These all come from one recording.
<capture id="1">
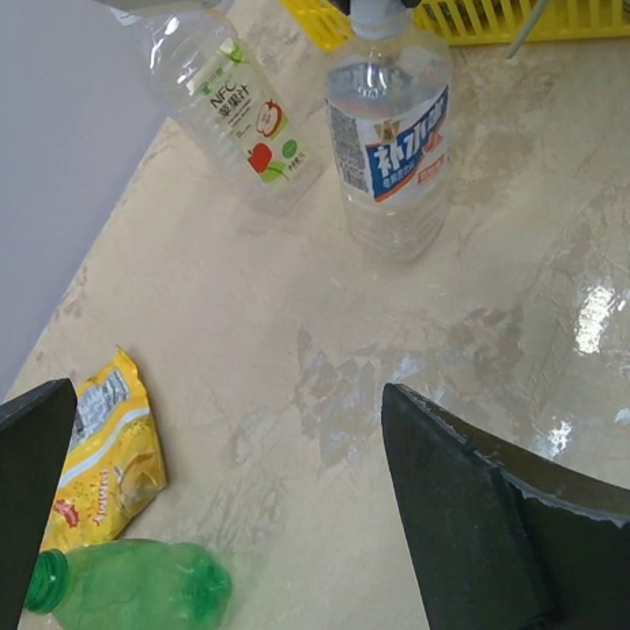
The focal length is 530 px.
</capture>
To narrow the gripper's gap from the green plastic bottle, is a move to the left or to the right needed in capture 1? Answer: left
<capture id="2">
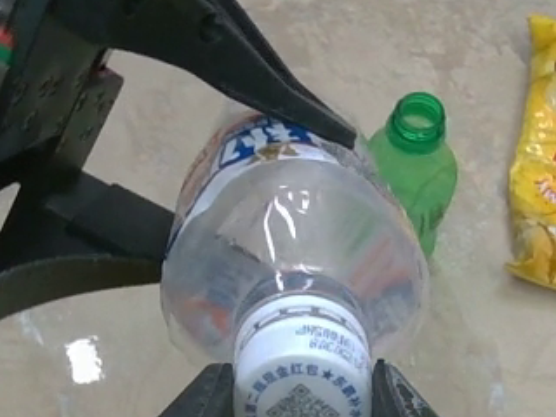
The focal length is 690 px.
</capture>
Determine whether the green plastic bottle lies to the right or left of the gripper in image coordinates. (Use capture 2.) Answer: right
